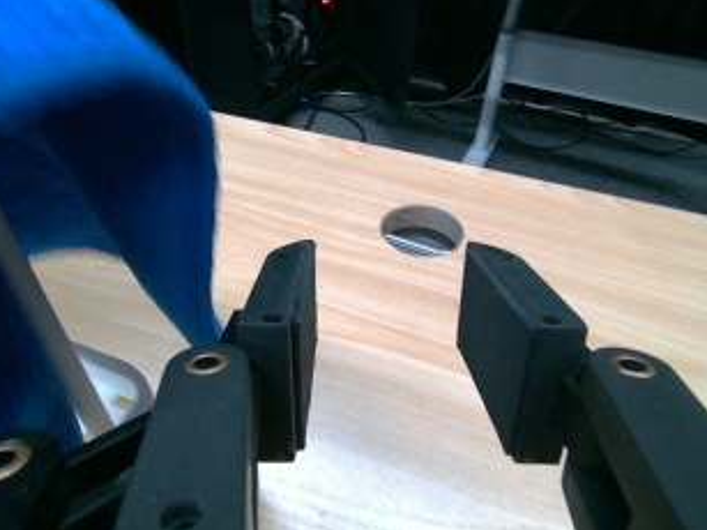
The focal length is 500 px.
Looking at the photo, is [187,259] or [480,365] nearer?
[480,365]

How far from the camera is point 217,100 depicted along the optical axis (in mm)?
1516

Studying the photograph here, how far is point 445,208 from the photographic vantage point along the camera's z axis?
12.62 inches

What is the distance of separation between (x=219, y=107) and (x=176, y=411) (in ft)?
5.259

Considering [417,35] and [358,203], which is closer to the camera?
[358,203]

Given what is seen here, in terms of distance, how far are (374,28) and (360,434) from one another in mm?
1639

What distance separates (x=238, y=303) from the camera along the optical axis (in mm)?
257

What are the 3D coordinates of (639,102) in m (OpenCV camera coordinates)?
(0.774, -0.440, 1.357)

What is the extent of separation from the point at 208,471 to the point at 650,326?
0.258 m

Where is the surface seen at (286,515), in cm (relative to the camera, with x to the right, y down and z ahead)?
(-2.4, 9.0, 18.0)

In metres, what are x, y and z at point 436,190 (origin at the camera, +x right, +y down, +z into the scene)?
(0.055, -0.050, 0.335)

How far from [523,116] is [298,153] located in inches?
66.15

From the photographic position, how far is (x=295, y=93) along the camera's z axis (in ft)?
5.609

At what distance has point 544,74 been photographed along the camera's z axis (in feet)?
4.633

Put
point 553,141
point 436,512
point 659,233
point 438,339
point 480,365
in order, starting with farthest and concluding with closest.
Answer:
point 553,141, point 659,233, point 438,339, point 436,512, point 480,365

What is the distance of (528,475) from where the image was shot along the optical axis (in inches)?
7.58

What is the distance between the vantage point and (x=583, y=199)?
0.330 metres

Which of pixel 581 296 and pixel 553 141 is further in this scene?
pixel 553 141

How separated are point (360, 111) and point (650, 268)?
5.450ft

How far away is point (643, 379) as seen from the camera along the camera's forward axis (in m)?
0.066

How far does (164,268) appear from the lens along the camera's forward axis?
0.124 m

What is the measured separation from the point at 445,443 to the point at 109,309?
0.575ft

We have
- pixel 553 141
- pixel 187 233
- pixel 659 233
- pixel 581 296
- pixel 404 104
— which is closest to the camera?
pixel 187 233
